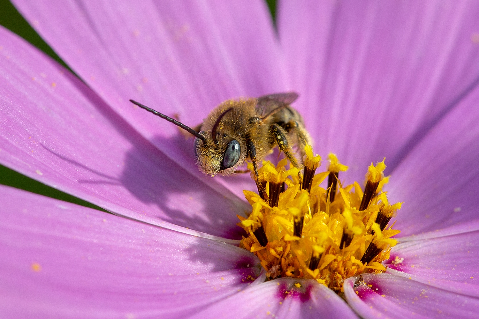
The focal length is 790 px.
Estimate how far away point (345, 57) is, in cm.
7.4
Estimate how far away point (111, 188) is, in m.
0.058
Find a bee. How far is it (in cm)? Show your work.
Position in the image: (246, 132)
Opposite edges: (131, 102), (303, 125)
Size in the image = √((303 - 131)² + (125 - 102)²) = 174 px
Real size ≈ 1.3 cm
Depth = focal length × real size / size in the image = 790 × 1.3 / 174 = 5.9 cm
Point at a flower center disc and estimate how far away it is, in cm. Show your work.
Position in the image: (318, 223)
Opposite edges: (238, 217), (399, 231)
Size in the image = √((399 - 238)² + (231 - 217)²) = 162 px
Real size ≈ 1.1 cm
Depth = focal length × real size / size in the image = 790 × 1.1 / 162 = 5.4 cm
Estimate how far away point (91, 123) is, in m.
0.061
